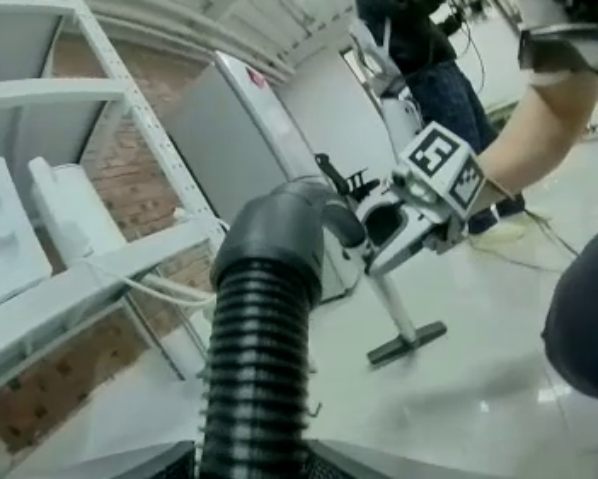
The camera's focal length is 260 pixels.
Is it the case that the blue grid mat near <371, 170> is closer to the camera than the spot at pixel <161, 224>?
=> not visible
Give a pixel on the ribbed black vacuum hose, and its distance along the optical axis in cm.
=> <254, 392>, 8.6 cm
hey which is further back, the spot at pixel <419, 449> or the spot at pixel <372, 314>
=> the spot at pixel <372, 314>
